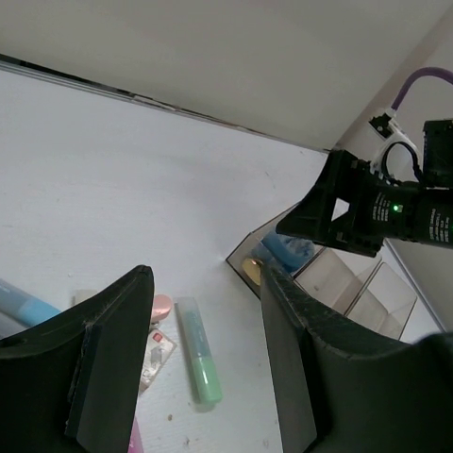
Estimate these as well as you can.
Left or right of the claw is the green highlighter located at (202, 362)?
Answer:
Left, as far as I can tell.
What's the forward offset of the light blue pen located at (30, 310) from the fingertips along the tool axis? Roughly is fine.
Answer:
3 inches.
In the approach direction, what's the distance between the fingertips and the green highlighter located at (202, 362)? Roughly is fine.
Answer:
Approx. 2 inches.
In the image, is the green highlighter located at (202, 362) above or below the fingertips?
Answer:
In the image, the green highlighter located at (202, 362) is below the fingertips.
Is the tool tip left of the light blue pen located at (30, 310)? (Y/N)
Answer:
N
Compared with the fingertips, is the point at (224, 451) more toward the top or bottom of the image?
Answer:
The point at (224, 451) is nearer the bottom of the image than the fingertips.
